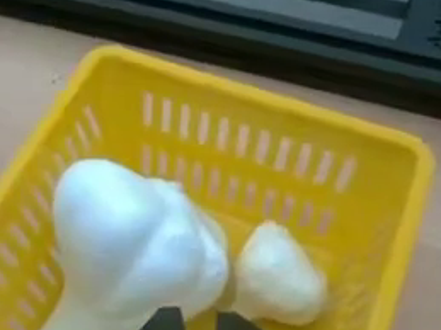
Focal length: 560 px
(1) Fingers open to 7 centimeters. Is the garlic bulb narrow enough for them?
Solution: Yes
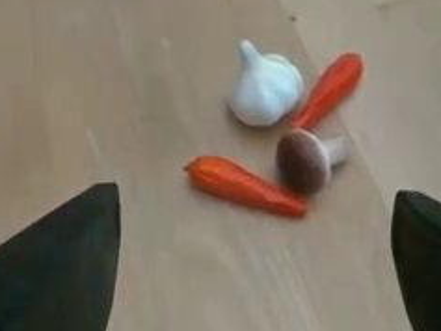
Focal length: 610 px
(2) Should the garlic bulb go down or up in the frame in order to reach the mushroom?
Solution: Down
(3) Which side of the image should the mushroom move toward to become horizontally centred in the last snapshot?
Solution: Left
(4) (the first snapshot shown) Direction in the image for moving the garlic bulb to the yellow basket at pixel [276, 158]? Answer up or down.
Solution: Up
